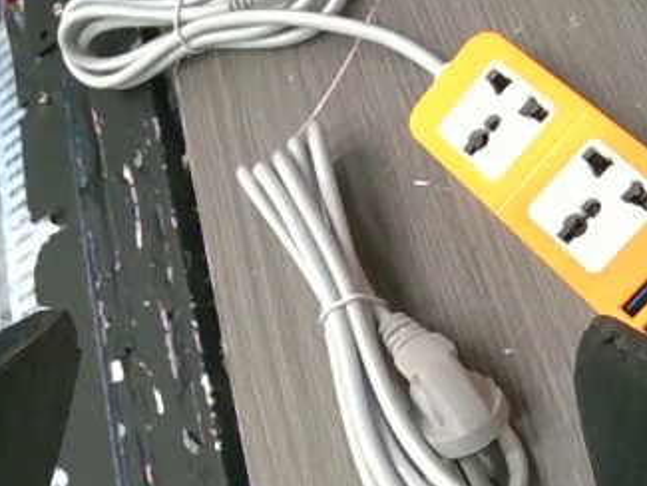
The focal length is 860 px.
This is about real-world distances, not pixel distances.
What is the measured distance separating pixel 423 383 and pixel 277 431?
0.100 meters

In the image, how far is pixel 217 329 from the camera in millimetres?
408

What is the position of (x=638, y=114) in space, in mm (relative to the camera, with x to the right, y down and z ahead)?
(112, -46, 305)

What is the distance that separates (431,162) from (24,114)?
28.0 centimetres

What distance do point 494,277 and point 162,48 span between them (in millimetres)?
214

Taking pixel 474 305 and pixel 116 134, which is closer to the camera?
pixel 474 305

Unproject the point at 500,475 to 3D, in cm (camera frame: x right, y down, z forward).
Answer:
(6.1, 8.0, 29.8)

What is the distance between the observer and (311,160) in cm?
34.2

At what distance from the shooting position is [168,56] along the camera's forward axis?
0.438 metres

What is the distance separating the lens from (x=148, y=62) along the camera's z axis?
1.448 feet

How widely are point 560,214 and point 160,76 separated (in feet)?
0.850

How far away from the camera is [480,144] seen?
308 mm

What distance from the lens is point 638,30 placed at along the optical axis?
1.022 feet

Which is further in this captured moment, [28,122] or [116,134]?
[28,122]

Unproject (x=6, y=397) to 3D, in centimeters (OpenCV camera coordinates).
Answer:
(-4.4, 2.1, 12.0)

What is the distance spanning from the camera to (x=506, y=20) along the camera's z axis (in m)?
0.344

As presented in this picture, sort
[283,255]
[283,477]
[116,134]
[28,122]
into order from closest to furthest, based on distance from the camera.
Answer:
[283,477] → [283,255] → [116,134] → [28,122]

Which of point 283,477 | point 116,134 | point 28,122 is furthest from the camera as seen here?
point 28,122

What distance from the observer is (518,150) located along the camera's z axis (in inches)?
11.60

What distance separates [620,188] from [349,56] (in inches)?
6.16

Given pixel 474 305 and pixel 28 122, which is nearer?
pixel 474 305

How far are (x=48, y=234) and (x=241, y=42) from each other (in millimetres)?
157

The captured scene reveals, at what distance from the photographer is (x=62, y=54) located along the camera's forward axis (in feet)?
1.518
